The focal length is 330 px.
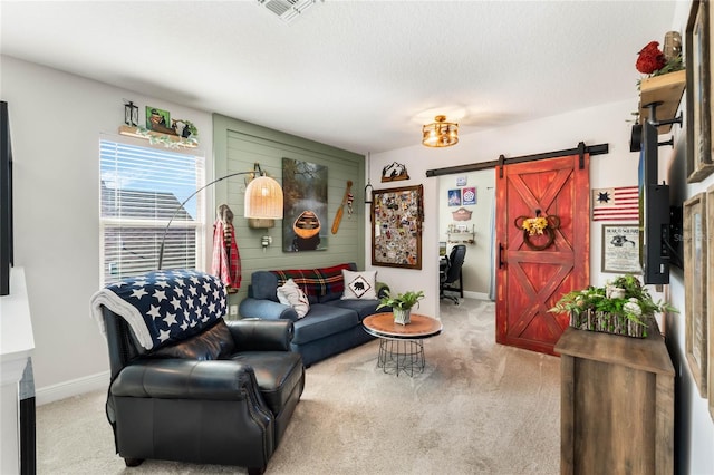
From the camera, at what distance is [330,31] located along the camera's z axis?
6.93 ft

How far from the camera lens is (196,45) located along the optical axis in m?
2.24

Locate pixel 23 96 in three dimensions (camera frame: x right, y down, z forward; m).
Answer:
(-2.47, -1.05, 2.46)

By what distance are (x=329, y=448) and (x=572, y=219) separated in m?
3.18

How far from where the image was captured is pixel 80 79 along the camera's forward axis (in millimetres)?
2725

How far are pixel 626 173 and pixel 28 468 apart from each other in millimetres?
4518

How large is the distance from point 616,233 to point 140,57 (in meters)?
4.36

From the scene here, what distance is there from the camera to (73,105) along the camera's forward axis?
8.79ft

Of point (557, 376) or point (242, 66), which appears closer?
point (242, 66)

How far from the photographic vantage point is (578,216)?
3428 millimetres

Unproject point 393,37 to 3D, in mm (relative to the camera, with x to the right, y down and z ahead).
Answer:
(237, -1309, 2174)

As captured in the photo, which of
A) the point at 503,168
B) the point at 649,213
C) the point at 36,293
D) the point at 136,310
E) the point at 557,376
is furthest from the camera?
the point at 503,168

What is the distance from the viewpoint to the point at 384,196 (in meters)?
5.18

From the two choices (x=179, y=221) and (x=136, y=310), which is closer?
(x=136, y=310)

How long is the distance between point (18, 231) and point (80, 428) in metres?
1.48

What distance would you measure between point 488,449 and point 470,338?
89.0 inches

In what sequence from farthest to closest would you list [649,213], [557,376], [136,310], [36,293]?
[557,376]
[36,293]
[136,310]
[649,213]

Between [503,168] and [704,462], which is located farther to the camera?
[503,168]

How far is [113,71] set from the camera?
262cm

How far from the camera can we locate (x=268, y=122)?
3811mm

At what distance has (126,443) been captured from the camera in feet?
5.91

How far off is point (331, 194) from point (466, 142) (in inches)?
78.2

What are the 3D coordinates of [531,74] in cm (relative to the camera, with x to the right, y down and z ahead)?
(140, -131, 267)
